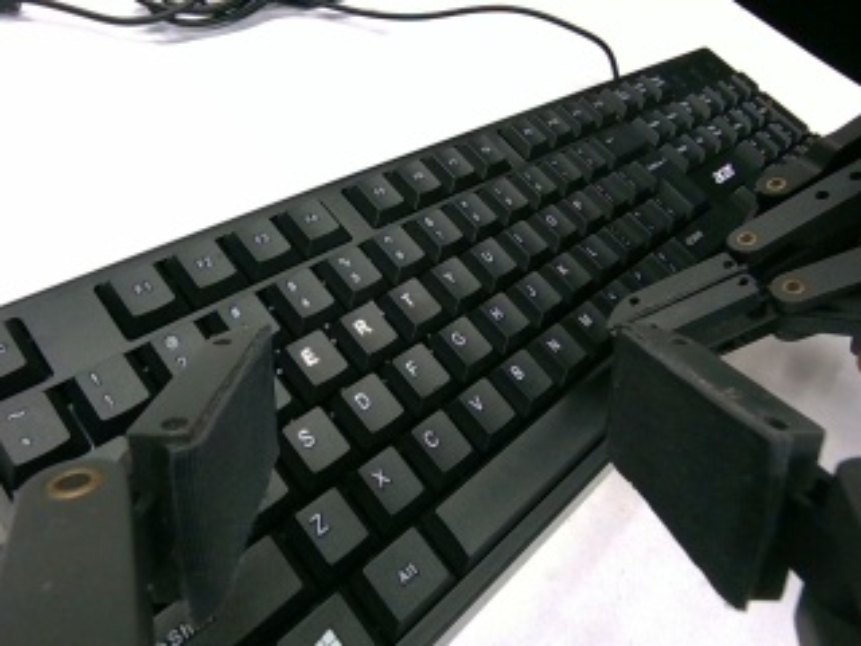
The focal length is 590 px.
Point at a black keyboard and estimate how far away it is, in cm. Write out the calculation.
Pixel: (437, 275)
Opposite edges: (334, 184), (484, 588)
Apparent size = sqrt((484 - 334)^2 + (588 - 184)^2) = 431 px
True size ≈ 13.4 cm
Depth = focal length * true size / apparent size = 590 * 13.4 / 431 = 18.3 cm
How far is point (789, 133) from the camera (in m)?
0.329
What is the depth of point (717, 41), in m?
0.418
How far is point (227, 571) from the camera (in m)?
0.079
